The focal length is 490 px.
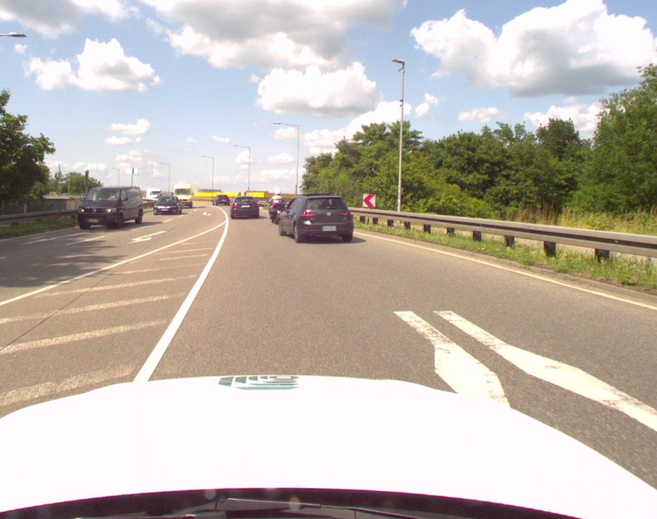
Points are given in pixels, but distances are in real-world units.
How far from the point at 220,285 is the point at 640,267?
654 cm

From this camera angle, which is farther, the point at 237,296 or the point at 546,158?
the point at 546,158

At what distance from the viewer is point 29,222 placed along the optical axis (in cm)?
1951

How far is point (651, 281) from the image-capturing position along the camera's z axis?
316 inches

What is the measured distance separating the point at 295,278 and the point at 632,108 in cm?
4566

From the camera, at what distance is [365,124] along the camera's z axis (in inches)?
1979

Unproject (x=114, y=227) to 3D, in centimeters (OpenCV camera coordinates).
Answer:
(-1028, -143, 2210)

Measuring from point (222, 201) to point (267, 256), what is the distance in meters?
50.4

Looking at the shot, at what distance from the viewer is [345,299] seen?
7170 millimetres

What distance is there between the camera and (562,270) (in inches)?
372

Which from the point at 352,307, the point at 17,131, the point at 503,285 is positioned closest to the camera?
the point at 352,307

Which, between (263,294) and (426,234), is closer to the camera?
(263,294)

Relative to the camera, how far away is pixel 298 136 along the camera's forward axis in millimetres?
49452

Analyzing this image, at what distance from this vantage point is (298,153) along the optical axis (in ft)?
163

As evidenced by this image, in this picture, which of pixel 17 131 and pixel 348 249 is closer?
pixel 348 249

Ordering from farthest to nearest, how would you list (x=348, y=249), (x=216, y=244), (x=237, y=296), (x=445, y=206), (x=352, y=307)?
(x=445, y=206), (x=216, y=244), (x=348, y=249), (x=237, y=296), (x=352, y=307)

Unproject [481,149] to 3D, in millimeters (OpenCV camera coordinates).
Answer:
(12945, -9585, 44519)

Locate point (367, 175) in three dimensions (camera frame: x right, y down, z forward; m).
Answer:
(3.24, -7.55, 44.68)

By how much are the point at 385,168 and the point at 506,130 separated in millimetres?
22252

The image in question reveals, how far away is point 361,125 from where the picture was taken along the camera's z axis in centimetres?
5073

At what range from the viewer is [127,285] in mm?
8032

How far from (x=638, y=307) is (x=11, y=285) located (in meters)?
9.43

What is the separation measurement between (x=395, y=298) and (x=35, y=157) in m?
25.2
